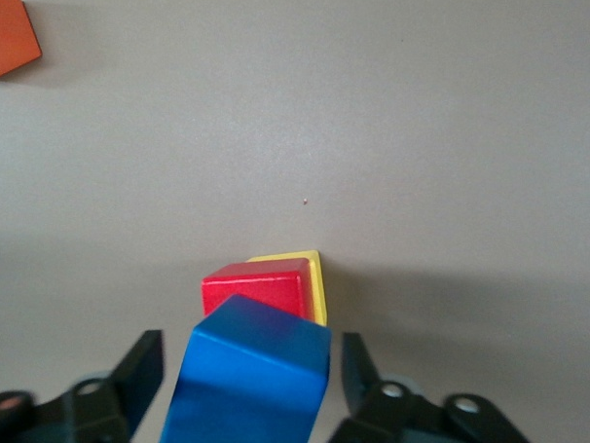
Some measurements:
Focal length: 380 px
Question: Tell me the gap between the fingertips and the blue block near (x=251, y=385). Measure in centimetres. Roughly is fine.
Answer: roughly 4 centimetres

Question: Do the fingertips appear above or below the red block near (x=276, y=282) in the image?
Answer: The fingertips appear below the red block near (x=276, y=282) in the image.

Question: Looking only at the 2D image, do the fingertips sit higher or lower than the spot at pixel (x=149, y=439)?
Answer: The fingertips are higher in the 2D image.

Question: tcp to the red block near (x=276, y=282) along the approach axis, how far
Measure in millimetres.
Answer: Looks like 12 millimetres.

